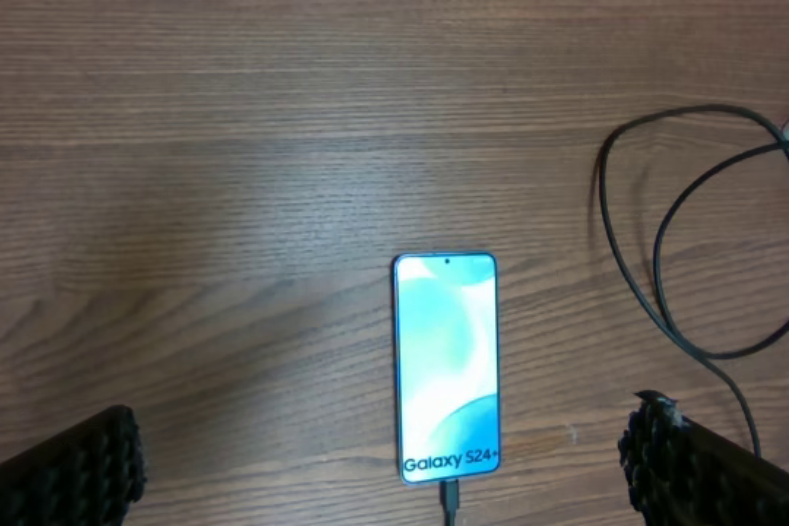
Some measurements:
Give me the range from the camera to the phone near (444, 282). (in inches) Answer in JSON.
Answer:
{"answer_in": 12.9}
